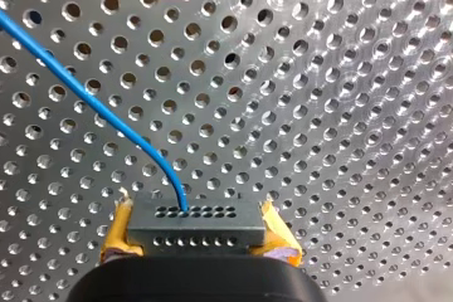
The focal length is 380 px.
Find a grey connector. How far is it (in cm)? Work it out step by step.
Pixel: (196, 230)
Edge pixels: (130, 222), (263, 228)
Apparent span = √((263 - 130)² + (228 - 222)²) = 133 px
True span ≈ 4.0 cm
Distance = focal length · true span / apparent span = 380 · 4.0 / 133 = 11.4 cm
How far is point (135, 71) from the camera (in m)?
0.213
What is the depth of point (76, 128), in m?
0.225
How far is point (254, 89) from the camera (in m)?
0.228
